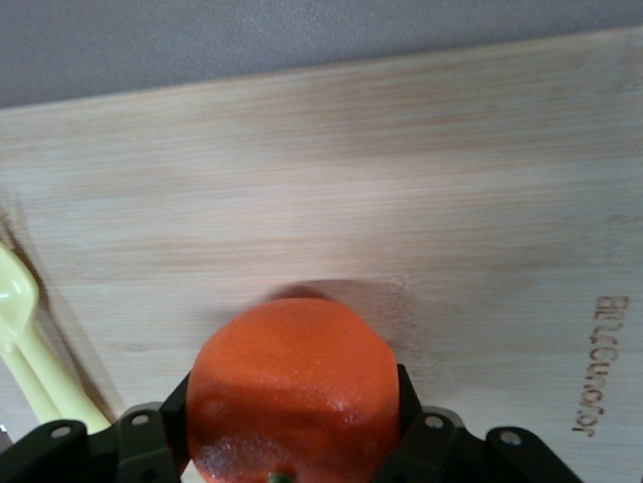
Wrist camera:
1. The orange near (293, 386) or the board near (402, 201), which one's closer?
the orange
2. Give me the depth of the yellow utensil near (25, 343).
17.6 cm
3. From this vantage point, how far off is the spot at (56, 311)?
17.8 cm
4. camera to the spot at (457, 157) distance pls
12.5 cm
